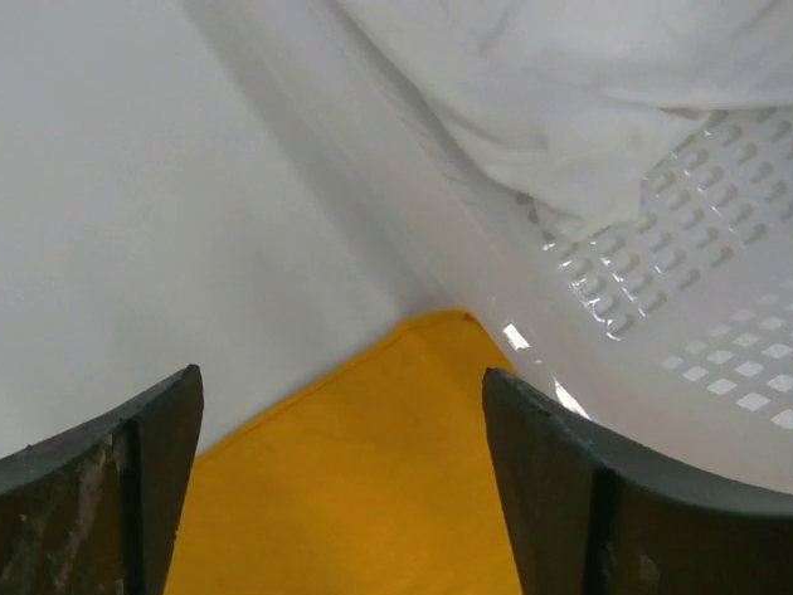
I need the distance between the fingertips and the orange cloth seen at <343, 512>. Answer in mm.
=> The gap from the gripper tips to the orange cloth seen at <343, 512> is around 118 millimeters.
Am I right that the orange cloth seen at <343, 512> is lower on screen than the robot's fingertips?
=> Yes.
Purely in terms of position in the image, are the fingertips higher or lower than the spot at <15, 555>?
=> In the image, the fingertips appear higher than the spot at <15, 555>.
